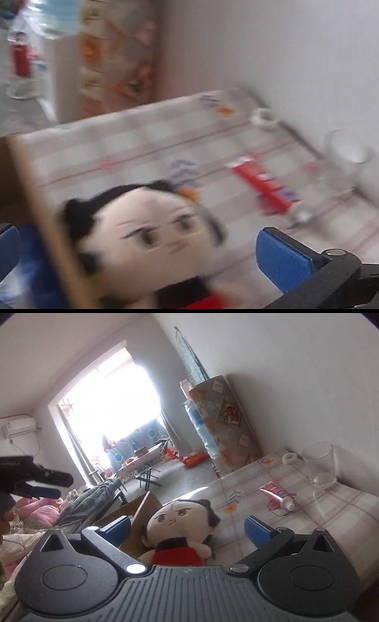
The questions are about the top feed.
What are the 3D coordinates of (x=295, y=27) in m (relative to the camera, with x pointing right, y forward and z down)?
(0.182, 0.581, -0.210)

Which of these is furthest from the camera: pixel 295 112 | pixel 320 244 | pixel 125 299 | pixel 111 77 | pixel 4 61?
pixel 4 61

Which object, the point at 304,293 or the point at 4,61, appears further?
the point at 4,61

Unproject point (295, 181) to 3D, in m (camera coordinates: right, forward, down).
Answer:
(0.164, 0.555, 0.041)

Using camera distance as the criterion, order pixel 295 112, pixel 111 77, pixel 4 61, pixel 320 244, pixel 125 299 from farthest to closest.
pixel 4 61 > pixel 111 77 > pixel 295 112 > pixel 320 244 > pixel 125 299

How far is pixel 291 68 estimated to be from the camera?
61.7 cm

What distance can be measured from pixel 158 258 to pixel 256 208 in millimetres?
224

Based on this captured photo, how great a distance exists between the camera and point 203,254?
345 millimetres

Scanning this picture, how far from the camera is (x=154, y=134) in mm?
586

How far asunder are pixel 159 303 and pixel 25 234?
17.1cm

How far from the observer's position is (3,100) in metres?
1.269

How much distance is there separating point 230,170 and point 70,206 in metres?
0.270

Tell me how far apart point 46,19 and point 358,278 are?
3.507ft

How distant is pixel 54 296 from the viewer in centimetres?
33.2

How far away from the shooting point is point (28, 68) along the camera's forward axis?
138.7 centimetres

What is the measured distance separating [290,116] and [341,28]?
198mm

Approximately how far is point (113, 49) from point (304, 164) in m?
0.503

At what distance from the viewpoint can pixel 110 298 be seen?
0.312m

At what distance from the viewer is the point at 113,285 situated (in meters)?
0.308

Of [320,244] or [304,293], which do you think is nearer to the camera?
[304,293]

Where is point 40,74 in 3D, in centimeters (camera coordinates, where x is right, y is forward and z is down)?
(-49.9, 115.1, -27.1)

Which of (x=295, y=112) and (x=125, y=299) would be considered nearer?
(x=125, y=299)

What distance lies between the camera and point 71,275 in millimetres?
273
